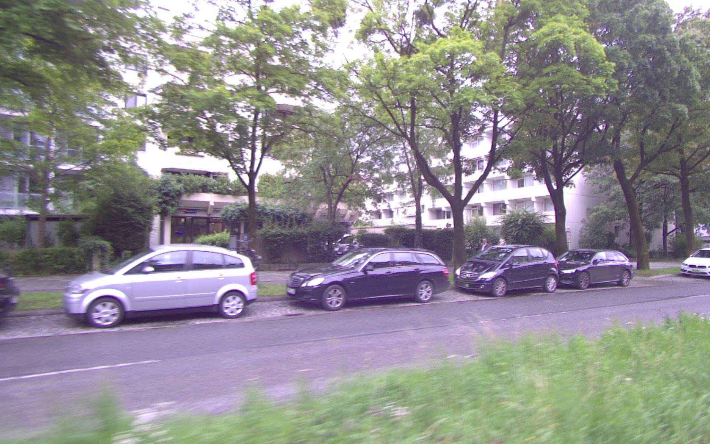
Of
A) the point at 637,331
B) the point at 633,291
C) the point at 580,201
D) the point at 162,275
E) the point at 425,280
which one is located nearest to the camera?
the point at 637,331

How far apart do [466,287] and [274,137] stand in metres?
8.14

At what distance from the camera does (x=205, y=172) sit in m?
31.4

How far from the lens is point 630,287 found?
14825mm

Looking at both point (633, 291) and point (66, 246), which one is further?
point (66, 246)

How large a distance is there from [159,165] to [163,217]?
18.3 feet

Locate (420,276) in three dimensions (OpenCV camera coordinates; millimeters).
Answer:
(1889, 1500, 11938)

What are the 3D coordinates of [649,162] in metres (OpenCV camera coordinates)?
(17.89, -3.48, 25.32)

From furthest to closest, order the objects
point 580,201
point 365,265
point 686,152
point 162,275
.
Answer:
point 580,201 → point 686,152 → point 365,265 → point 162,275

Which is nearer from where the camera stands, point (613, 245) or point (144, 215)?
point (144, 215)

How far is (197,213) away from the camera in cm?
2764

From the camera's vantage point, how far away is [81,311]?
7.88m

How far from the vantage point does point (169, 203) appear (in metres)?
25.3

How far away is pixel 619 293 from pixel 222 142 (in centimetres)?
1310

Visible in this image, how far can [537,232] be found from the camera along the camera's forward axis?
30150 mm

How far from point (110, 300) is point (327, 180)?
17.4 metres

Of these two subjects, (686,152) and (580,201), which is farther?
(580,201)

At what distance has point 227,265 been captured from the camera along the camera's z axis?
9.19m

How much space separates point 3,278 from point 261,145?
7.50 metres

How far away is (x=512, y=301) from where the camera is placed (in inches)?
450

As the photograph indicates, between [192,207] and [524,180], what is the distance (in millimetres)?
34167

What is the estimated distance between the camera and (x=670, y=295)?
12.5 metres

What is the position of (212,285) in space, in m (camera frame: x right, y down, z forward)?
(-3.07, 1.31, 8.96)
